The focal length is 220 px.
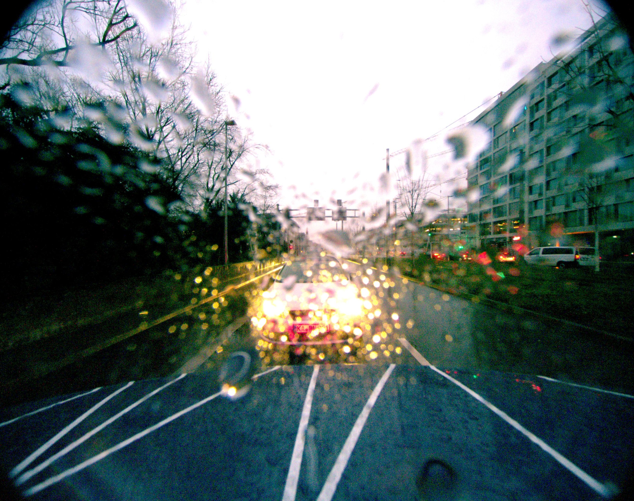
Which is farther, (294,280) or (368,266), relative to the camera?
(368,266)

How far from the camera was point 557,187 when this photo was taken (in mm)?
35137

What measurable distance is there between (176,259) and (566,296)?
44.9ft

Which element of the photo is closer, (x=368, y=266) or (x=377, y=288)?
(x=377, y=288)

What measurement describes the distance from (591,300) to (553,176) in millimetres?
44336

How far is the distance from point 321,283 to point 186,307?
13.9ft

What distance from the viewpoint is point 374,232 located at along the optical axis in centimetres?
2389

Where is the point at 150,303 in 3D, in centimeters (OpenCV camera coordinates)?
(-459, 138, 608)

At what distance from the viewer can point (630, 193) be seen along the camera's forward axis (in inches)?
1061

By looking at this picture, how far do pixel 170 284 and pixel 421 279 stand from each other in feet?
33.3

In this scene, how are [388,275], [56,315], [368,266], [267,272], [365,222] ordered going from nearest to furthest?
[56,315]
[388,275]
[267,272]
[368,266]
[365,222]

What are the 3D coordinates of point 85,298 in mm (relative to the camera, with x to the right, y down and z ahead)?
(-4607, 907, 4410)

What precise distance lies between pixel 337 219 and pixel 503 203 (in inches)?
1666

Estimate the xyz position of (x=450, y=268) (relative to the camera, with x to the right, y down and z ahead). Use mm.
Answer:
(9846, 1191, 16569)

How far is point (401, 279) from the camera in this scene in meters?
12.0

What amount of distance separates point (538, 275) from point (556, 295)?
6.60m

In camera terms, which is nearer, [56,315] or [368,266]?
[56,315]

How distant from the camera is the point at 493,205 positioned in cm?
5056

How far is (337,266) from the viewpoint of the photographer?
5147 millimetres

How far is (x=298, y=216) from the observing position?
1130 inches

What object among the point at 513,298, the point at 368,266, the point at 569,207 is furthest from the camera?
the point at 569,207

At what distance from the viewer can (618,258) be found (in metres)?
29.7

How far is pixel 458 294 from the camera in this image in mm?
7206
